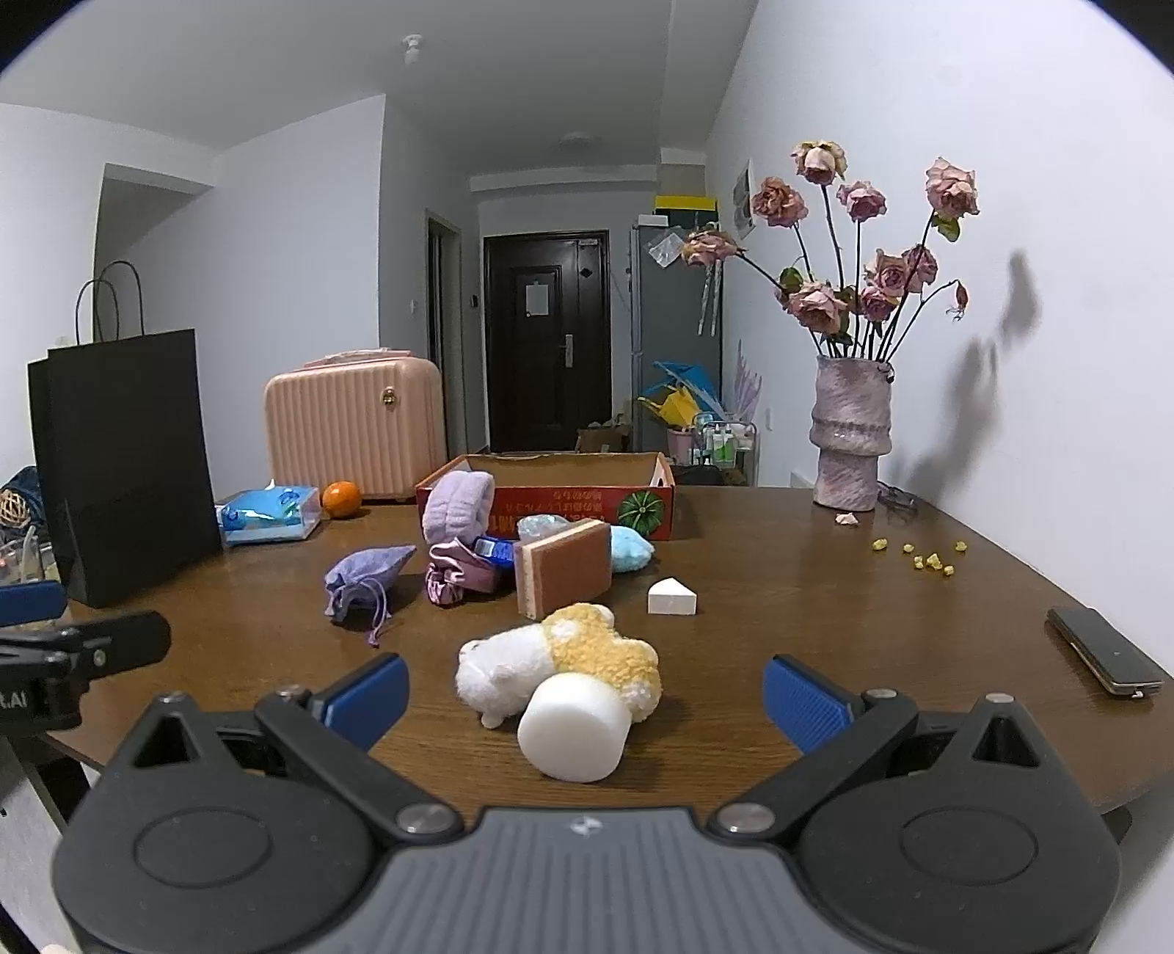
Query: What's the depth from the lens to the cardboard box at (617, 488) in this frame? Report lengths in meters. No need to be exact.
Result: 0.66
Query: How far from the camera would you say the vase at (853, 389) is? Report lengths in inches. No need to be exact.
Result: 29
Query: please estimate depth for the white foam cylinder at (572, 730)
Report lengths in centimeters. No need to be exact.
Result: 28
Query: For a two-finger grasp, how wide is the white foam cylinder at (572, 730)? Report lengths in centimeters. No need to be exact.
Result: 6
